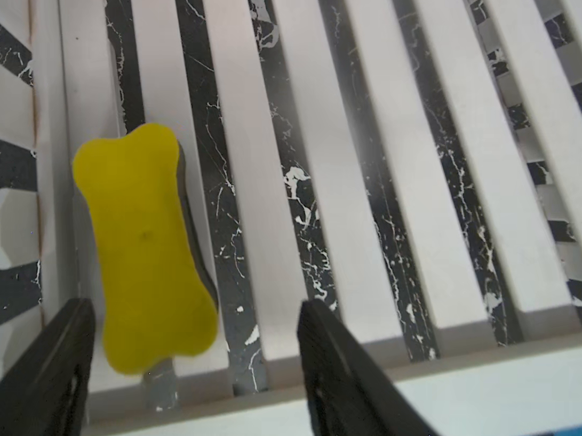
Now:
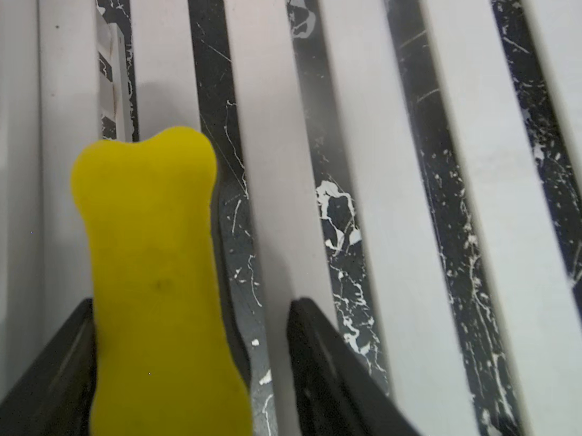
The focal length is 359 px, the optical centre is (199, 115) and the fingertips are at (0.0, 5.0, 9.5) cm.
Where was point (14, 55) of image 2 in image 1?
[48, 59]
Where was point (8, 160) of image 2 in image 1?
[50, 137]
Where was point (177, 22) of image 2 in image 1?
[171, 35]
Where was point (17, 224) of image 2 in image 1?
[57, 188]
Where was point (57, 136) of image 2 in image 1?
[80, 125]
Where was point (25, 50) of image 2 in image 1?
[55, 57]
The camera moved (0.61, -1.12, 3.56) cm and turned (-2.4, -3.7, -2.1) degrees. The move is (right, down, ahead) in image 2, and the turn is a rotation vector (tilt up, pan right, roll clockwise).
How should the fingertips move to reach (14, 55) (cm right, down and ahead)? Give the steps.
Same point in image 1: (48, 59)
Lens distortion: small
Corrected for the turn = (48, 59) rotated by (2.4, 3.7, 2.1) degrees = (76, 40)
Parallax in x = 76 − 14 = 62 px
Pixels from centre = 76 − 199 = -123 px
Depth = (focal length × move right − pixels from centre × move ahead) / parallax = (359 × 0.61 − (-123) × 3.56) / 62 = (218.99 − (-437.88)) / 62 = 656.87 / 62 = 10.6 cm
Right of the camera = (x − centre x) × depth / focal length = (14 − 199) × 10.6 / 359 = -5.5 cm
Down from the camera = (y − centre y) × depth / focal length = (55 − 115) × 10.6 / 359 = -1.8 cm
From the fingertips = (right, down, depth) − fingertips = (-5.5, -1.8, 10.6) − (0.0, 5.0, 9.5) = (-5.5, -6.8, 1.1) cm
Between the fingers? no
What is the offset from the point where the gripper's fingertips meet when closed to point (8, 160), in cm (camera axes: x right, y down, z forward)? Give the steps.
Same point in image 1: (50, 137)
Lens distortion: small
Corrected for the turn = (50, 137) rotated by (2.4, 3.7, 2.1) degrees = (76, 117)
Parallax in x = 76 − 8 = 68 px
Pixels from centre = 76 − 199 = -123 px
Depth = (focal length × move right − pixels from centre × move ahead) / parallax = (359 × 0.61 − (-123) × 3.56) / 68 = (218.99 − (-437.88)) / 68 = 656.87 / 68 = 9.7 cm
Right of the camera = (x − centre x) × depth / focal length = (8 − 199) × 9.7 / 359 = -5.2 cm
Down from the camera = (y − centre y) × depth / focal length = (160 − 115) × 9.7 / 359 = 1.2 cm
From the fingertips = (right, down, depth) − fingertips = (-5.2, 1.2, 9.7) − (0.0, 5.0, 9.5) = (-5.2, -3.8, 0.2) cm
Between the fingers? no
